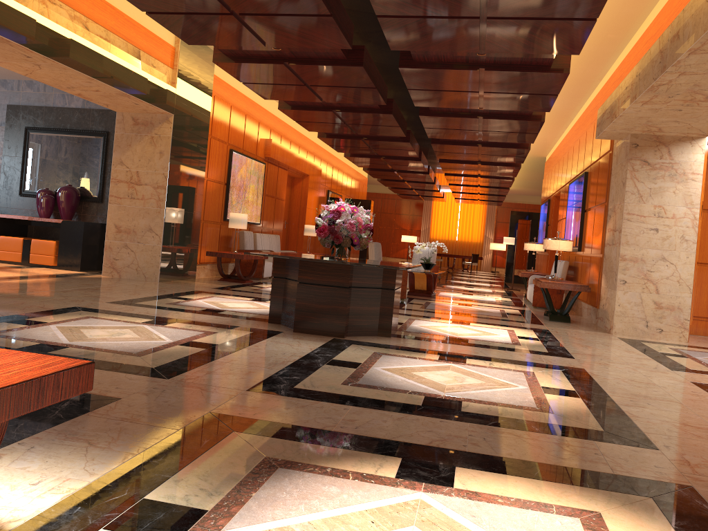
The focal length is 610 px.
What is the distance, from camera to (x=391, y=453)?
2784mm

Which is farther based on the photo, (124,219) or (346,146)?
(346,146)

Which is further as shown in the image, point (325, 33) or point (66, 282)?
point (66, 282)

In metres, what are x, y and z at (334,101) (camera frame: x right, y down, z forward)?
(-0.34, -2.37, 10.43)

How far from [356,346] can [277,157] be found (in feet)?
32.6

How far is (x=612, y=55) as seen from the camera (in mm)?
9518

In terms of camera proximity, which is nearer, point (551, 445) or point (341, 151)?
point (551, 445)

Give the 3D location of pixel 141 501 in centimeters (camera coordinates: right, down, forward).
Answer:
(-72, 88, 208)

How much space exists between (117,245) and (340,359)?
21.5 feet

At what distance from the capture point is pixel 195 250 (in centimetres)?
1115

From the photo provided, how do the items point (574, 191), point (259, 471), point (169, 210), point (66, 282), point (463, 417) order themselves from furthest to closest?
point (574, 191), point (169, 210), point (66, 282), point (463, 417), point (259, 471)

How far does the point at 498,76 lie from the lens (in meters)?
8.07

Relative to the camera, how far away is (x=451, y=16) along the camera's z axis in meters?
6.21

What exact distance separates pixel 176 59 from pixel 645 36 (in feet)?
22.9

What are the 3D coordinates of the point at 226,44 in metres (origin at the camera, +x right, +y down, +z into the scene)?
(-1.61, -2.48, 7.75)

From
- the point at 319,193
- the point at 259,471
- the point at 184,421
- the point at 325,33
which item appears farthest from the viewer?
the point at 319,193

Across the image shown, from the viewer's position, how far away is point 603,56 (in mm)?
9591

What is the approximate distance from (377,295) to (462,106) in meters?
4.85

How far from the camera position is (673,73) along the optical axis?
561cm

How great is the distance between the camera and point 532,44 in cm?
675

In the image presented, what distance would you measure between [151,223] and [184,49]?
2934mm

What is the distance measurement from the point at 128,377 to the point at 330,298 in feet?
8.33

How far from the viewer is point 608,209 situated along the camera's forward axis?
9.31m
